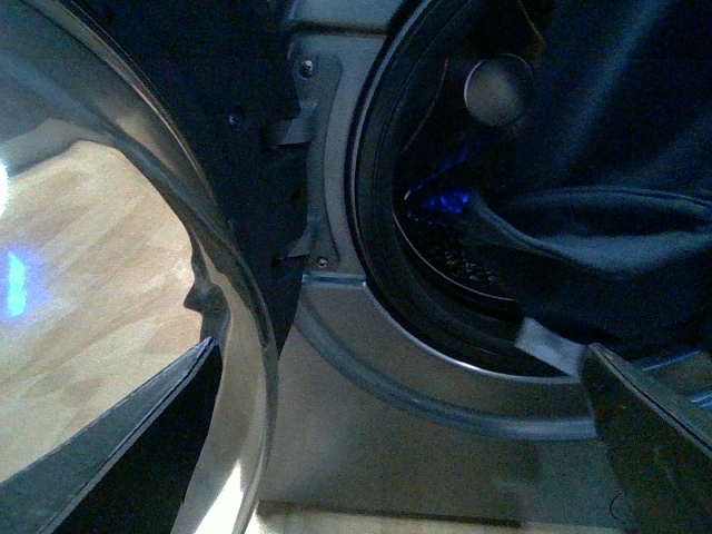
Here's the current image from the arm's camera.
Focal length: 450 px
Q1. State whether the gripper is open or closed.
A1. Open.

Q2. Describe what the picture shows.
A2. A gripper is in front of a silver front-loading washing machine with its round door open and dark fabric in the drum opening.

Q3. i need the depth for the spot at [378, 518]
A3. 610 millimetres.

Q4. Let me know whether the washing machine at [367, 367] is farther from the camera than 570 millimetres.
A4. No.

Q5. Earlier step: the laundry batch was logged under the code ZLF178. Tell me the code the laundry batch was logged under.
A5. The laundry batch was logged under the code ZLF178.

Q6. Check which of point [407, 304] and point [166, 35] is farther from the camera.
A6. Point [407, 304].

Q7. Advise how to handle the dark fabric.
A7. Grip a fold and pull gently.

